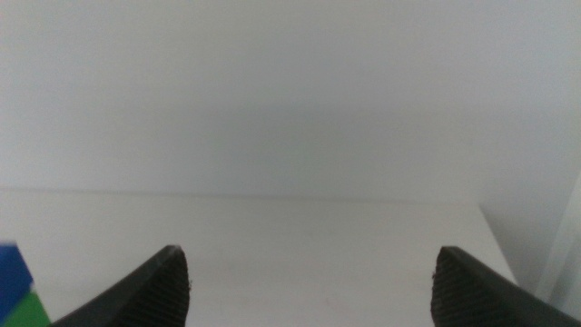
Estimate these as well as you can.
For the fingertips to be even with the blue cube at [13, 277], the arm must advance 19 centimeters.
Aligning the TCP with the blue cube at [13, 277] requires a shift to the left.
